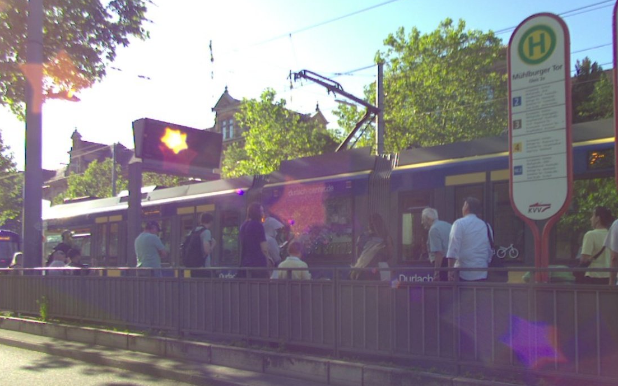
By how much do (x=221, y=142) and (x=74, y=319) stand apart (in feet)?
13.1

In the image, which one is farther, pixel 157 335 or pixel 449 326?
pixel 157 335

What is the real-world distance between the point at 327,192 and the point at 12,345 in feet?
20.3

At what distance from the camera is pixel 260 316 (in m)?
6.65

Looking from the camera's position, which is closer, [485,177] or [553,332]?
[553,332]

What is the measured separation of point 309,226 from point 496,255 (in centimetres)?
819

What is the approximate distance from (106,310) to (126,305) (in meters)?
0.59

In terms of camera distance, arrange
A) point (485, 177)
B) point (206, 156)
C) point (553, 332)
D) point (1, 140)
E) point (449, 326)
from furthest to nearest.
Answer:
point (1, 140)
point (206, 156)
point (485, 177)
point (449, 326)
point (553, 332)

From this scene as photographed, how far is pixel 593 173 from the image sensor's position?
4.50m

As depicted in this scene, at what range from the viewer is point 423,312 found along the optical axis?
5.08m

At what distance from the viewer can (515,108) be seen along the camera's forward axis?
492cm

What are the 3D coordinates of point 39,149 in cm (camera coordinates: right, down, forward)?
(-564, -85, 1228)

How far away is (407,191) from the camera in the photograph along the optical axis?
384 inches

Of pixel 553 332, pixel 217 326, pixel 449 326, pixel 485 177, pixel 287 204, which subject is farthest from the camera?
pixel 287 204

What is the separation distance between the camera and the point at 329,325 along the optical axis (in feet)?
19.3

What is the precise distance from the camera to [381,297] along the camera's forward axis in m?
5.41

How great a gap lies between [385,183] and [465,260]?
4.13m

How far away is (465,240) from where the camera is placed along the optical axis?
614 cm

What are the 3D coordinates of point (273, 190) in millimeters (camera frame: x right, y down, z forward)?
(-749, -47, 12082)

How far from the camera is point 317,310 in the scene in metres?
5.98

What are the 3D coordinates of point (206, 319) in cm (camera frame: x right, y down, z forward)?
(-133, 161, 728)

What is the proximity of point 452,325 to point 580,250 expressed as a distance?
1722 mm

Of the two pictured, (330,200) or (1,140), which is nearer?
(330,200)
